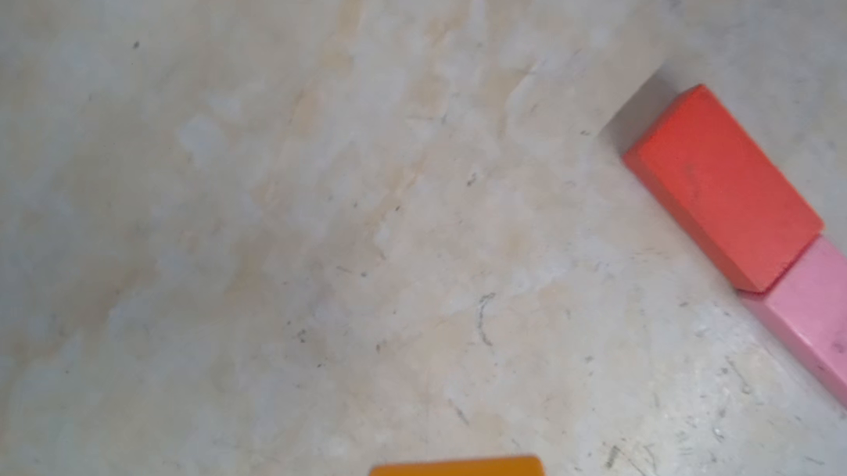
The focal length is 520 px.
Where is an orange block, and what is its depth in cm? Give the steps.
Pixel: (698, 160)
Opposite edges: (659, 117), (789, 265)
Size in pixels = √((789 - 659)² + (265 - 117)²) = 197 px
Physical size ≈ 5.9 cm
Depth = focal length · physical size / size in pixels = 520 · 5.9 / 197 = 15.6 cm
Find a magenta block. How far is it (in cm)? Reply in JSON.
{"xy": [833, 320], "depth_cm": 16.4}
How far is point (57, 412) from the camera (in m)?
0.166
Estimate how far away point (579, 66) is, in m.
0.171
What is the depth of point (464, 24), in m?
0.168
